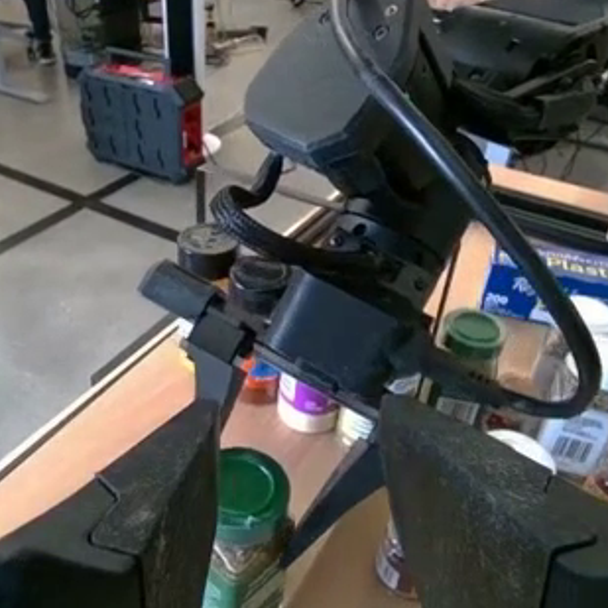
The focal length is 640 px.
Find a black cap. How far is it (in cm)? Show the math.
Position in the image: (207, 246)
Edges: (179, 236), (232, 263)
Size in pixels = sqrt((232 - 179)^2 + (263 - 236)^2) = 59 px
True size ≈ 4.3 cm
Distance from the camera = focal length * true size / size in pixels = 640 * 4.3 / 59 = 46.6 cm
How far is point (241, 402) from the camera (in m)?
0.47
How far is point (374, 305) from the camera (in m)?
0.23
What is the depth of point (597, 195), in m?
0.82
